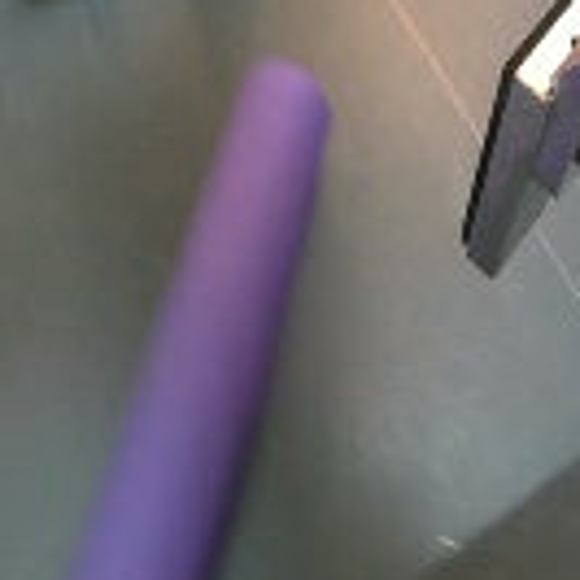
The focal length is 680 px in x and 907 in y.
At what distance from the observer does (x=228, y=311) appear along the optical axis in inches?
7.40

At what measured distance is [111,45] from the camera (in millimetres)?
259

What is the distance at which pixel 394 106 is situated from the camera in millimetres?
251

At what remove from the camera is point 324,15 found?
0.266 meters

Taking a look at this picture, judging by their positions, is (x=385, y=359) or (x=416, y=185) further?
(x=416, y=185)

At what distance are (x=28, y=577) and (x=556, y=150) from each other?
161 mm

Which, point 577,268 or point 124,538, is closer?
point 124,538

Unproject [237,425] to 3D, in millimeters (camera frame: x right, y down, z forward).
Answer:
(-14, 27, 185)

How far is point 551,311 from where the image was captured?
22.3 centimetres

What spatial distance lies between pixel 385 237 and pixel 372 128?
0.114 ft

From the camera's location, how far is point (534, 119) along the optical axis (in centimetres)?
10.8

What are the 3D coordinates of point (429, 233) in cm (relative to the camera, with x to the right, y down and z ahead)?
(4.8, -1.5, 23.3)

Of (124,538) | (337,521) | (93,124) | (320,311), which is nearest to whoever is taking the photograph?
(124,538)

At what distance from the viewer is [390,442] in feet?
0.682

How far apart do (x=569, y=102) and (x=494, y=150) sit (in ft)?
0.054

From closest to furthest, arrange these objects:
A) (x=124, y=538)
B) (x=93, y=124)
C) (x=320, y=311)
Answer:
(x=124, y=538), (x=320, y=311), (x=93, y=124)

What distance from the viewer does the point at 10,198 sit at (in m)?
0.234

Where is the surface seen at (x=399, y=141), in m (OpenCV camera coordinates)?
(0.040, -0.041, 0.246)

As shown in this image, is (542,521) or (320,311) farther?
(320,311)

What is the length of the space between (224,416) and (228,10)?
13.8cm

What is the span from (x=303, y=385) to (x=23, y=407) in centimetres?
8.4

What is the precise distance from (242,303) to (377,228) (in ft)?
0.208

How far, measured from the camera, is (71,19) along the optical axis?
26.3 cm
